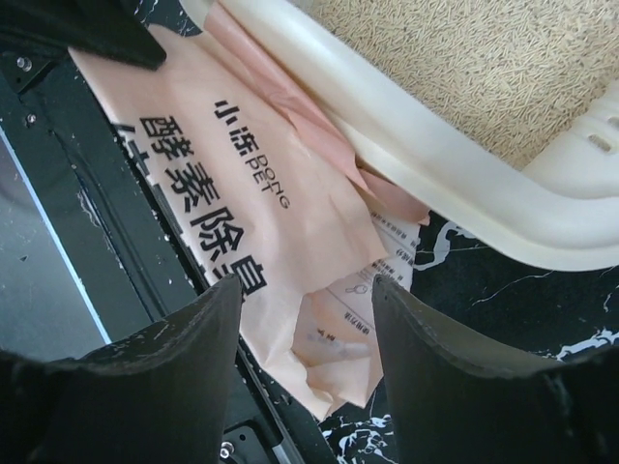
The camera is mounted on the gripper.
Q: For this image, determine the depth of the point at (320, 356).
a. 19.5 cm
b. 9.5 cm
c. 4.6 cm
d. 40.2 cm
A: a.
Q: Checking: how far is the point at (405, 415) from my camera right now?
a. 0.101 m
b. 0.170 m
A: a.
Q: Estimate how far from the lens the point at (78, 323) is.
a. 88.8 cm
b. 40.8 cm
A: b.
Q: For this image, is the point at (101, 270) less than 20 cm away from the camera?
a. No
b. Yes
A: a.
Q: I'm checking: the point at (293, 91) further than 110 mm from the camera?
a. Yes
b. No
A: a.
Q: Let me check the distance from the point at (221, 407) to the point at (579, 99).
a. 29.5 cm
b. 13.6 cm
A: a.
